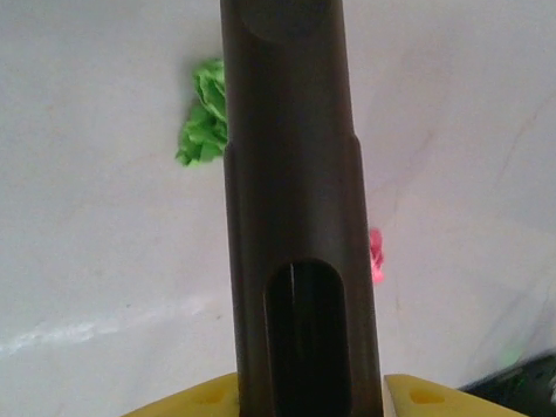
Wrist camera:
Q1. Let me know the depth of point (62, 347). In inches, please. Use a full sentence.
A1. The distance from the camera to point (62, 347) is 11in.

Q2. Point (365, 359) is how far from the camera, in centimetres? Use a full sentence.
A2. The estimated depth of point (365, 359) from the camera is 7cm.

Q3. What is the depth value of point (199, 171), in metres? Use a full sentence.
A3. The camera sees point (199, 171) at a depth of 0.28m.

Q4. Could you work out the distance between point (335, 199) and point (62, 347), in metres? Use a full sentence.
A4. The Euclidean distance from point (335, 199) to point (62, 347) measures 0.25m.

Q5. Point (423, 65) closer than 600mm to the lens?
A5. yes

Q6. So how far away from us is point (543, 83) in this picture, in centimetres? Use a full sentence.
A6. The depth of point (543, 83) is 42cm.

